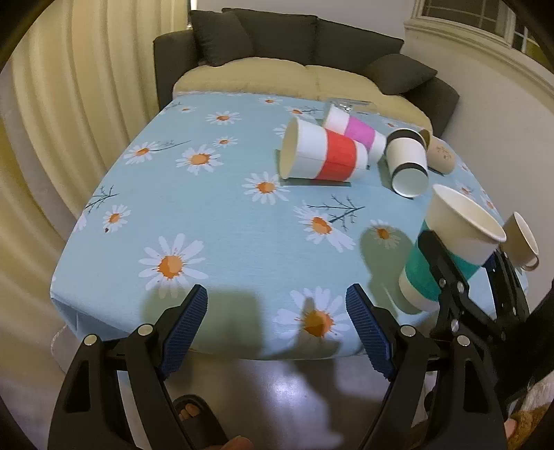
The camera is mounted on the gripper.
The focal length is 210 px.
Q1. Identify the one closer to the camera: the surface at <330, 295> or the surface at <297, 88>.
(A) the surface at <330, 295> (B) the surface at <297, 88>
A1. A

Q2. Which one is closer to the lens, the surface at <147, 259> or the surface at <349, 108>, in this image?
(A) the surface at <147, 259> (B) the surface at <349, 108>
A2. A

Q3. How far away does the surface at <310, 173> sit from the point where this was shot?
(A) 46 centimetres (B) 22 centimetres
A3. B

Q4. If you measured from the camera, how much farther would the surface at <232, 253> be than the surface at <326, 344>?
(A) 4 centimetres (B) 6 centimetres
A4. A

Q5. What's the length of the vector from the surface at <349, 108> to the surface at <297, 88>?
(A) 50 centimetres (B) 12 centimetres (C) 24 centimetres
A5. A

